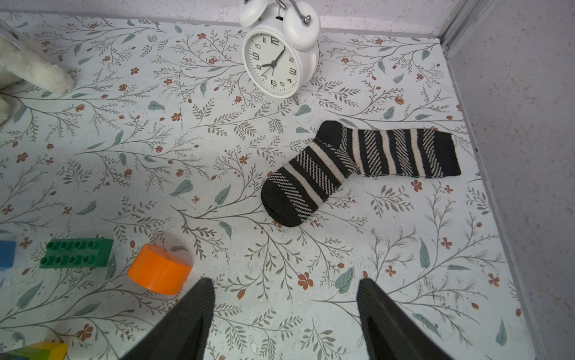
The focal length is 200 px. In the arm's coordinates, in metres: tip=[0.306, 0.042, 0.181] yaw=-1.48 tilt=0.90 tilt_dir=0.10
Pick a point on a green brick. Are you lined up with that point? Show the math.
Green brick: pixel (69, 253)
Going straight down, the gripper lands at: (286, 283)
Offset right in the image ≈ -0.268 m
Offset up in the image ≈ 0.028 m
Image right, in the arm's axes = (cos(yaw), sin(yaw)) = (cos(-1.48), sin(-1.48)) = (0.091, -0.996)
Image up, in the arm's axes = (-sin(yaw), cos(yaw)) = (0.996, 0.091)
Move = offset right · image right + offset up · image up = -0.268 · (0.091, -0.996) + 0.028 · (0.996, 0.091) = (0.003, 0.269) m
Goal = tip + move = (0.306, 0.042) + (0.003, 0.269) = (0.309, 0.311) m
Distance to move = √(0.003² + 0.269²) = 0.269 m
Lined up (within 0.02 m)? 0.269 ≥ 0.02, so no
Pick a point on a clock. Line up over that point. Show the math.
Clock: pixel (280, 48)
Going straight down, the gripper lands at: (286, 283)
Offset right in the image ≈ -0.011 m
Offset up in the image ≈ 0.277 m
Image right, in the arm's axes = (cos(yaw), sin(yaw)) = (cos(-1.48), sin(-1.48)) = (0.091, -0.996)
Image up, in the arm's axes = (-sin(yaw), cos(yaw)) = (0.996, 0.091)
Move = offset right · image right + offset up · image up = -0.011 · (0.091, -0.996) + 0.277 · (0.996, 0.091) = (0.275, 0.036) m
Goal = tip + move = (0.306, 0.042) + (0.275, 0.036) = (0.581, 0.078) m
Distance to move = √(0.275² + 0.036²) = 0.277 m
Lined up to begin with (within 0.02 m)? 0.277 ≥ 0.02, so no
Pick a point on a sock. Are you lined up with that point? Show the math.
Sock: pixel (416, 153)
Going straight down, the gripper lands at: (286, 283)
Offset right in the image ≈ 0.201 m
Offset up in the image ≈ 0.172 m
Image right, in the arm's axes = (cos(yaw), sin(yaw)) = (cos(-1.48), sin(-1.48)) = (0.091, -0.996)
Image up, in the arm's axes = (-sin(yaw), cos(yaw)) = (0.996, 0.091)
Move = offset right · image right + offset up · image up = 0.201 · (0.091, -0.996) + 0.172 · (0.996, 0.091) = (0.190, -0.185) m
Goal = tip + move = (0.306, 0.042) + (0.190, -0.185) = (0.496, -0.143) m
Distance to move = √(0.190² + (-0.185)²) = 0.265 m
Lined up (within 0.02 m)? 0.265 ≥ 0.02, so no
